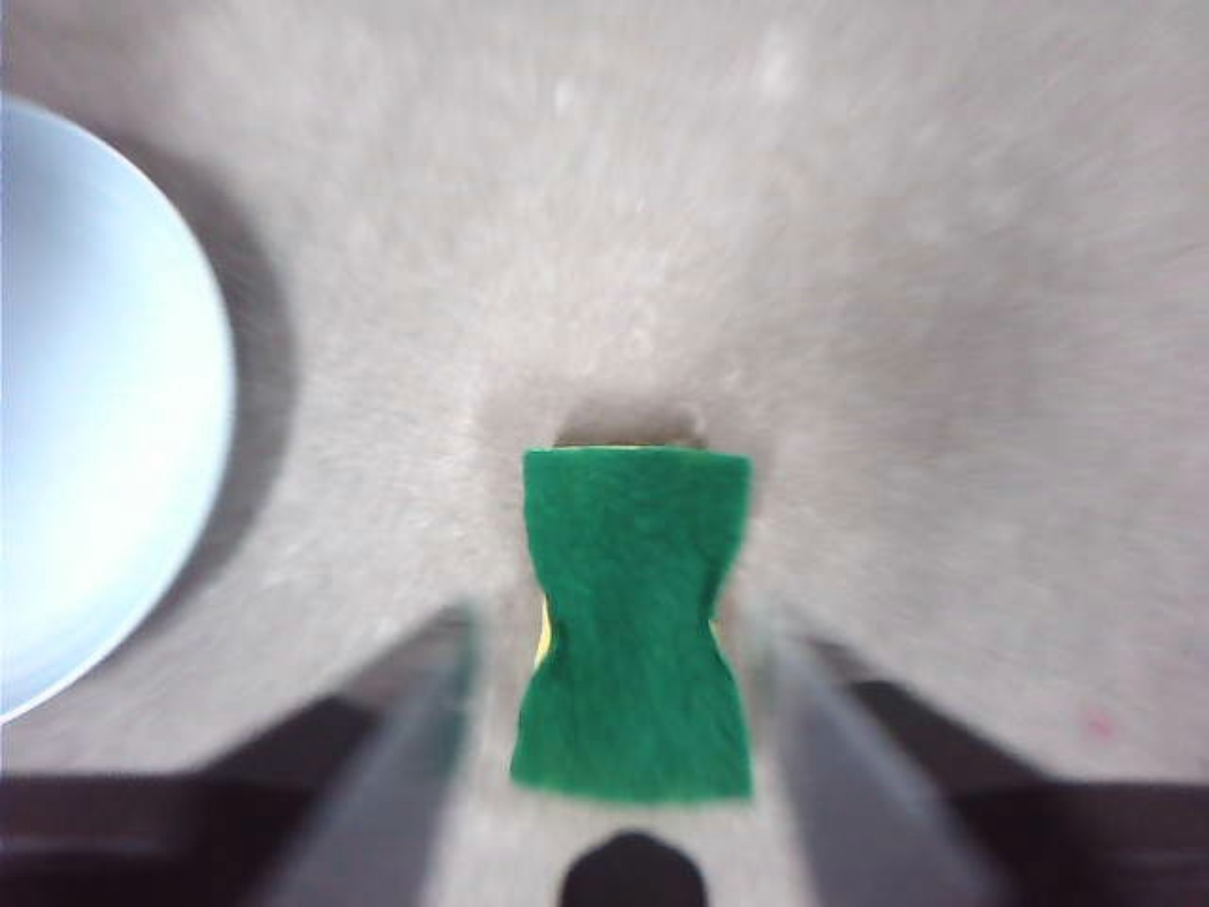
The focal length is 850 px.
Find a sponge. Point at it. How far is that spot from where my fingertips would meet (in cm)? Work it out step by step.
Where the fingertips would meet: at (618, 615), depth ~ 13.4 cm
Sponge: at (631, 709), depth ~ 23.1 cm
Forward = object depth - fingertip depth = 23.1 - 13.4 = 9.7 cm
Right of the fingertips ~ 0.3 cm
Down from the fingertips ~ 4.4 cm
Distance = sqrt(forward**2 + right**2 + down**2) = sqrt(9.7**2 + 0.3**2 + 4.4**2) = 10.7 cm
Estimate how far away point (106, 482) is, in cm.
26.3
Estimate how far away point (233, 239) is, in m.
0.283
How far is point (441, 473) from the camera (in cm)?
27.3
